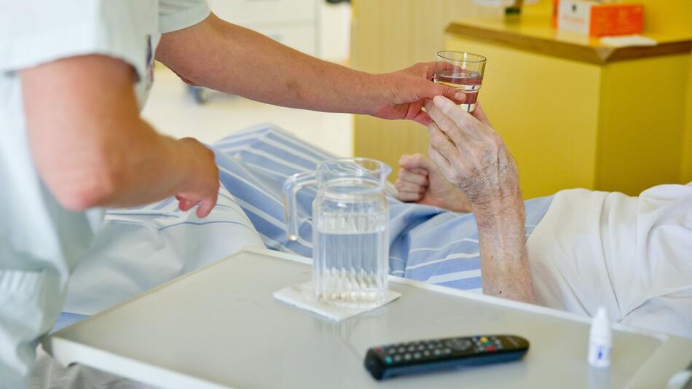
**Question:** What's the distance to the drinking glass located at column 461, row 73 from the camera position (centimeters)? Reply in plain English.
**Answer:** Seen from the camera, the drinking glass located at column 461, row 73 lies at a depth of 201.4 cm.

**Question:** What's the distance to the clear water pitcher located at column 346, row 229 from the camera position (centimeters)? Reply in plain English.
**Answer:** The clear water pitcher located at column 346, row 229 is at a depth of 158.7 cm.

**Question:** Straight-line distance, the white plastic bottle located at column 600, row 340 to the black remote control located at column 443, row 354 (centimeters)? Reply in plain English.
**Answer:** Going straight from the white plastic bottle located at column 600, row 340 to the black remote control located at column 443, row 354 covers 17.3 cm.

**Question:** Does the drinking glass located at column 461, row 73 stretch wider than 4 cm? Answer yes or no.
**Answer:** yes

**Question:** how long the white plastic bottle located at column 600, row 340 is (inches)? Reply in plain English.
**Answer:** The object referred to as the white plastic bottle located at column 600, row 340 is roughly 2.6 in long.

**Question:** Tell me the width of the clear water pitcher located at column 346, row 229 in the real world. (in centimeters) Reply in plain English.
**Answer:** The clear water pitcher located at column 346, row 229 has a width of 12.0 cm.

